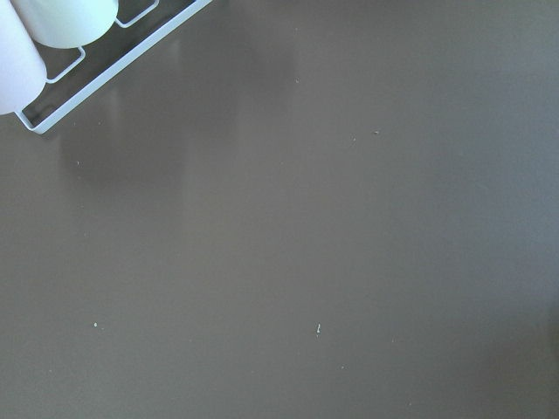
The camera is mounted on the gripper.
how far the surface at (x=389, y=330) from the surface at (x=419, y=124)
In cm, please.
around 19.5 centimeters
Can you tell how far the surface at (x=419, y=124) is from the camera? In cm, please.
around 38.6 centimeters
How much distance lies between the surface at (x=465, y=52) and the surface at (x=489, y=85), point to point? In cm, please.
around 3.9 centimeters
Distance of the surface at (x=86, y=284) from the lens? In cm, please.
around 37.4 centimeters
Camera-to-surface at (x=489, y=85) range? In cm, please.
around 38.8 centimeters
